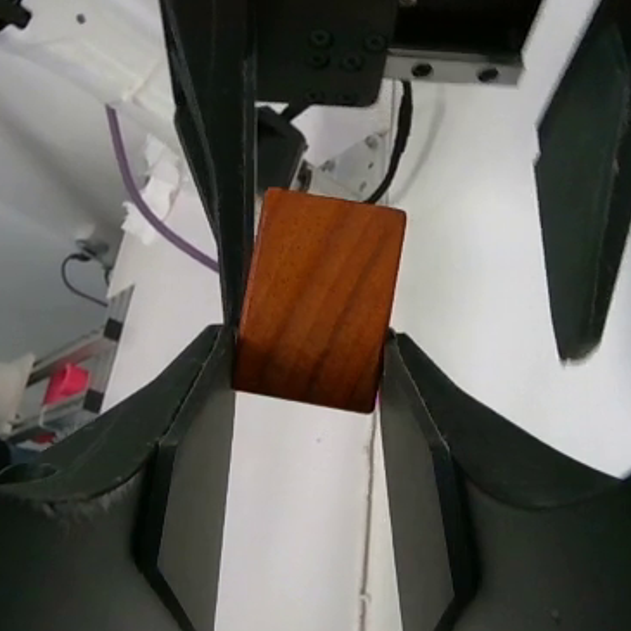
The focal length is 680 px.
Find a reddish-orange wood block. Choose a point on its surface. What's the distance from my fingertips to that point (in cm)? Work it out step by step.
Where the fingertips would meet: at (302, 349), depth ≈ 14.9 cm
Reddish-orange wood block: at (315, 318), depth ≈ 13.7 cm
Ahead = object depth - fingertip depth = 13.7 - 14.9 = -1.2 cm
Right of the fingertips ≈ 0.3 cm
Down from the fingertips ≈ -0.8 cm
Straight-line distance = √(ahead² + right² + down²) = √((-1.2)² + 0.3² + (-0.8)²) = 1.5 cm
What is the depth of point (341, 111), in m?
0.763
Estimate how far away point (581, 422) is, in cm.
40.5
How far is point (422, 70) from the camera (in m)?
0.201
